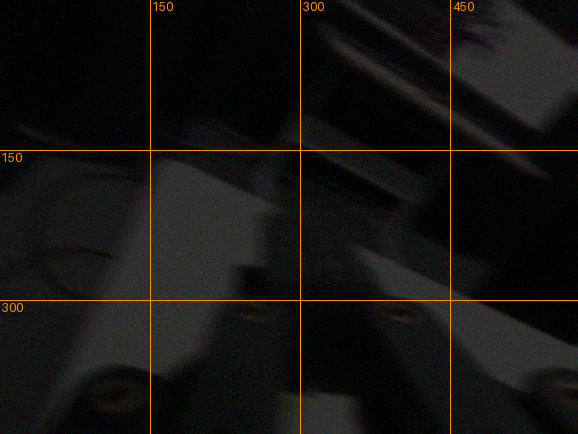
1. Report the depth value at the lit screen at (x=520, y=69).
1.89m
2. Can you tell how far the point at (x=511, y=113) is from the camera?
2.00m
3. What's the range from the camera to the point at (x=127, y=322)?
0.25m
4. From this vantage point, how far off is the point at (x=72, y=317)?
0.97m
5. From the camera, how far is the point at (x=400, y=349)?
0.06m
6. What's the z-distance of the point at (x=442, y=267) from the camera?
2.49m
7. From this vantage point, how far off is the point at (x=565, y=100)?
1.98m
